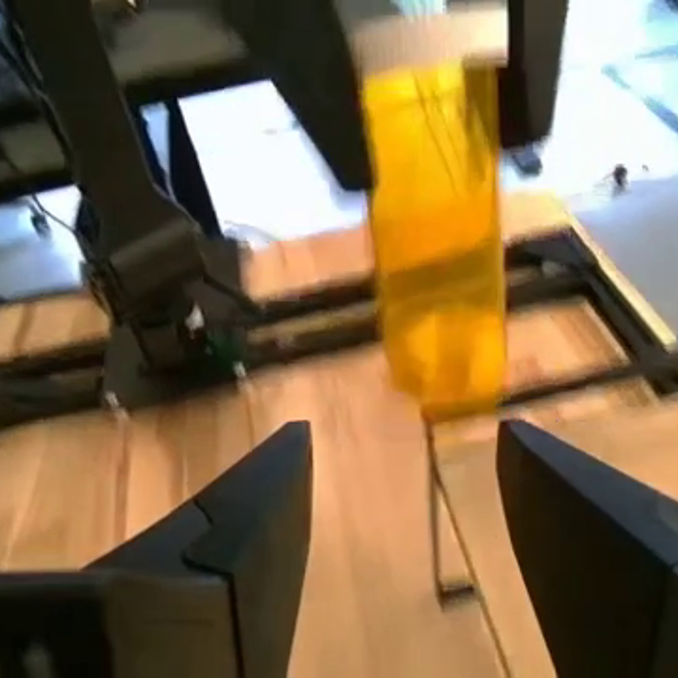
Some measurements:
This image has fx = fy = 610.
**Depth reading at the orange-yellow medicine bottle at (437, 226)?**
around 135 millimetres

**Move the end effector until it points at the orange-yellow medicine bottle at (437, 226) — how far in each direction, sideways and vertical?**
right 7 millimetres, then up 31 millimetres

